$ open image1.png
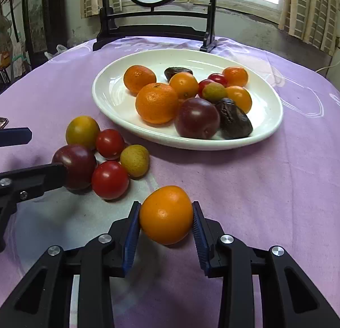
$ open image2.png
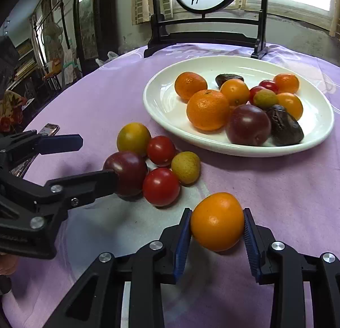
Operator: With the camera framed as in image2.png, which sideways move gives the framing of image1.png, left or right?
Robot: right
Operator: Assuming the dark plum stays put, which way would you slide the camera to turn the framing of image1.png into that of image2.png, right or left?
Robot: left
